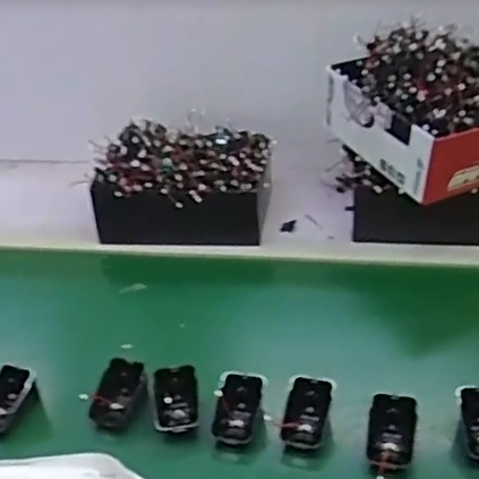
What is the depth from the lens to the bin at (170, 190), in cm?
95.9
